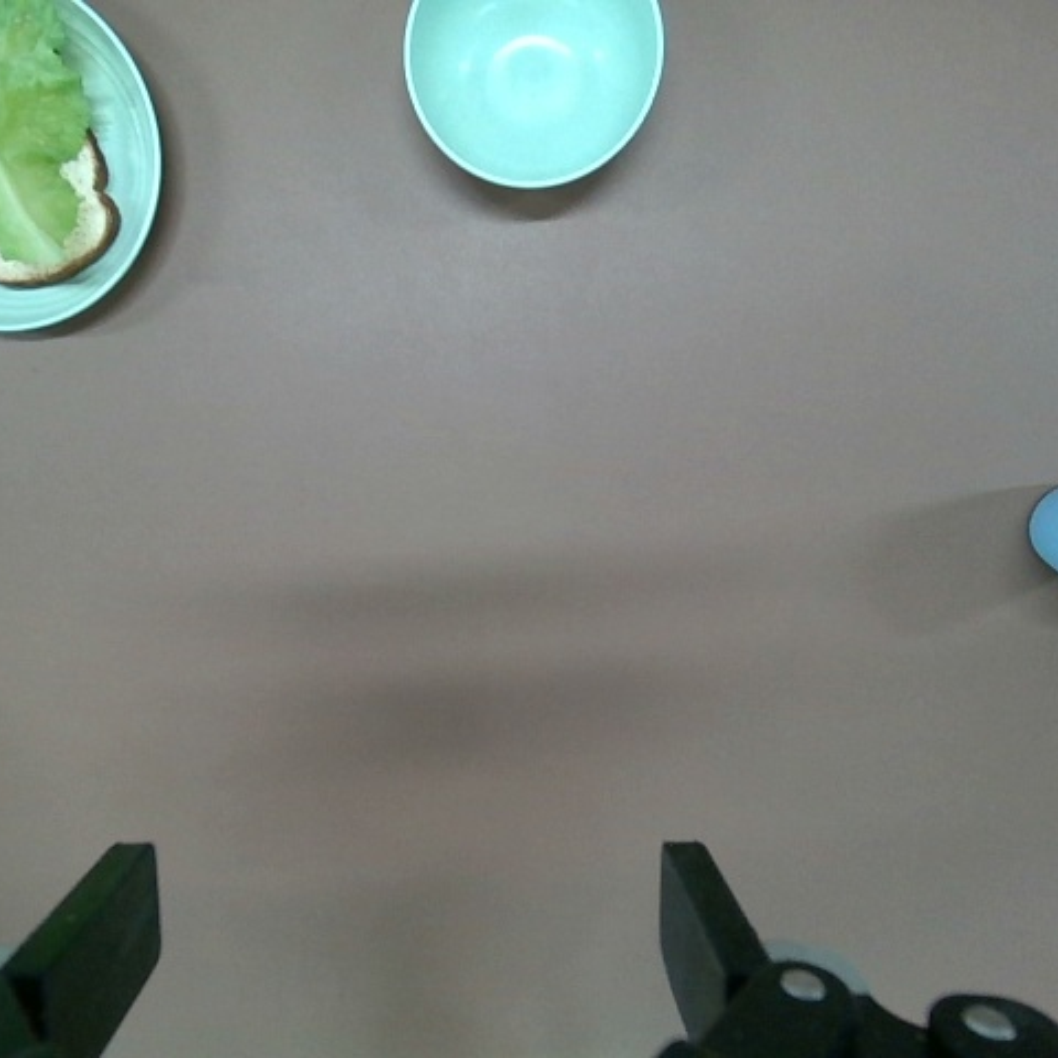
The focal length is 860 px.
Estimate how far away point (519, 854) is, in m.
0.577
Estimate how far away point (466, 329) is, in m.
0.519
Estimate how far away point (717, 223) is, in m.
0.504
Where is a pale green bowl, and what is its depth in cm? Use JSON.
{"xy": [530, 89], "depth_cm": 48.8}
